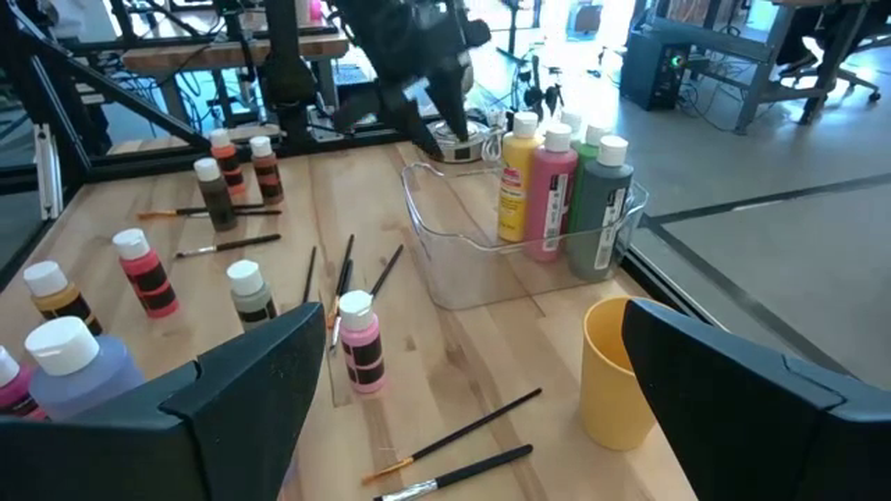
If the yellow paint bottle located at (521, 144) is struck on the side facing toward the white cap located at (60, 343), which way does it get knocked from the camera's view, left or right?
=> right
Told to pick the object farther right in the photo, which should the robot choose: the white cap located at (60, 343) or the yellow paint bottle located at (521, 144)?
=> the yellow paint bottle
